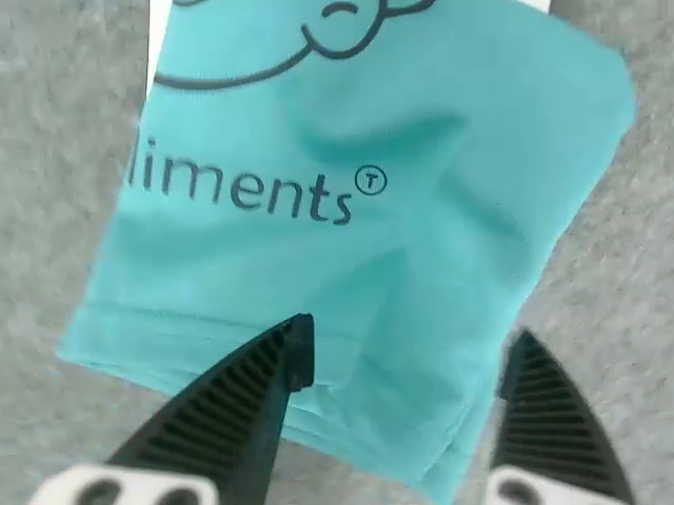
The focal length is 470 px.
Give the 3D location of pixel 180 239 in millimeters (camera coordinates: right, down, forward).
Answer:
(-61, -5, 175)

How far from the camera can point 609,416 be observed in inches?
9.03

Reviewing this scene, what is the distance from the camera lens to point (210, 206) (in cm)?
17.3

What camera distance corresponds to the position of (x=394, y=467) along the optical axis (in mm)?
176

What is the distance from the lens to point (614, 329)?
8.70 inches

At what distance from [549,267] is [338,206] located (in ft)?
0.343

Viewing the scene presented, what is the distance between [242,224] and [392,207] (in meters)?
0.056

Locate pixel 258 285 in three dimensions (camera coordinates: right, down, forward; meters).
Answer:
(-0.033, 0.012, 0.178)

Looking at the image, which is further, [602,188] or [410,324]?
[602,188]

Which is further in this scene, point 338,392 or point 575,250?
point 575,250

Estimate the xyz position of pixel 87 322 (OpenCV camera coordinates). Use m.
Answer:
(-0.096, 0.026, 0.177)

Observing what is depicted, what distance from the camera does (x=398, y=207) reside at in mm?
176

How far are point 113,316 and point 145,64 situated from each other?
10.0 cm

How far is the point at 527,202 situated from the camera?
0.169 metres

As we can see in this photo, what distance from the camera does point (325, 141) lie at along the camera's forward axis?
0.560 feet

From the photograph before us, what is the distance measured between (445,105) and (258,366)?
113mm

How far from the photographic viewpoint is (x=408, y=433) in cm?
17.3

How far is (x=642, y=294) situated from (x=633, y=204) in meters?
0.042

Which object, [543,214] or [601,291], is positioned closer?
[543,214]

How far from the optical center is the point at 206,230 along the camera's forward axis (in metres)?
0.175

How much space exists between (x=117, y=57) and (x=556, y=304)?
21.5cm
